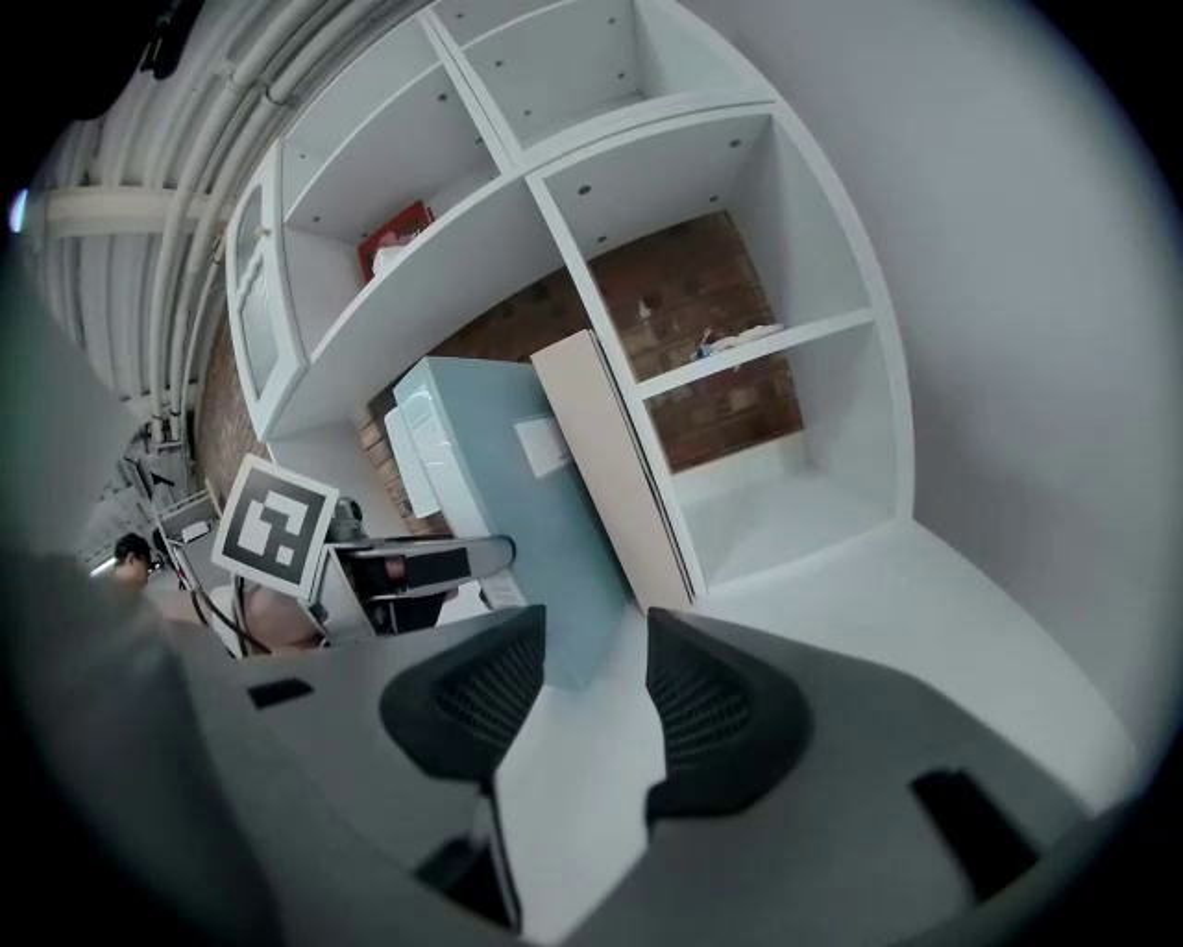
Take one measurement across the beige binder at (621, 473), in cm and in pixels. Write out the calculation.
Actual size ≈ 6.4 cm
Opposite edges: (586, 488), (648, 462)
Size in pixels = √((648 − 586)² + (488 − 462)²) = 67 px
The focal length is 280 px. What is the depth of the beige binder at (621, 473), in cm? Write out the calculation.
Distance = focal length × actual size / size in pixels = 280 × 6.4 / 67 = 26.7 cm
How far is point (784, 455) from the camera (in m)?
0.46
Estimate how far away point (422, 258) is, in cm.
24.9
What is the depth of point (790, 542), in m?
0.31
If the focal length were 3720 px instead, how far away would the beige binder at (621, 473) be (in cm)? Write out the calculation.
Distance = focal length × actual size / size in pixels = 3720 × 6.4 / 67 = 355.3 cm
